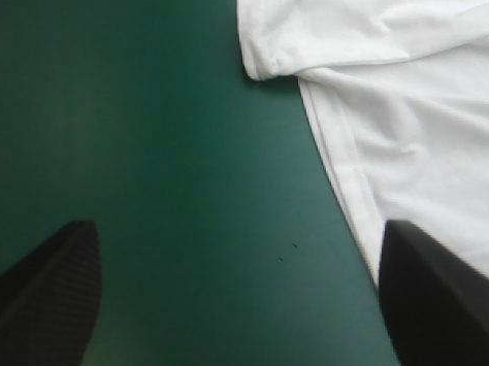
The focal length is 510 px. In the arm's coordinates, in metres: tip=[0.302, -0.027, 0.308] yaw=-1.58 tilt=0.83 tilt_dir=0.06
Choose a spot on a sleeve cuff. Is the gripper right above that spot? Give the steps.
Sleeve cuff: at (273, 29)
Where the gripper would land: (275, 335)
Error right in the picture ~ 0.014 m
Error up in the picture ~ 0.235 m
Picture right, in the arm's axes = (cos(yaw), sin(yaw)) = (cos(-1.58), sin(-1.58)) = (-0.009, -1.000)
Picture up, in the arm's axes = (-sin(yaw), cos(yaw)) = (1.000, -0.009)
Move = error right * picture right + error up * picture up = 0.014 * (-0.009, -1.000) + 0.235 * (1.000, -0.009) = (0.235, -0.016) m
New position = tip + move = (0.302, -0.027) + (0.235, -0.016) = (0.537, -0.043) m
Length of the move = sqrt(0.235**2 + (-0.016)**2) = 0.236 m
Lined up (within 0.02 m)? 0.236 >= 0.02, so no
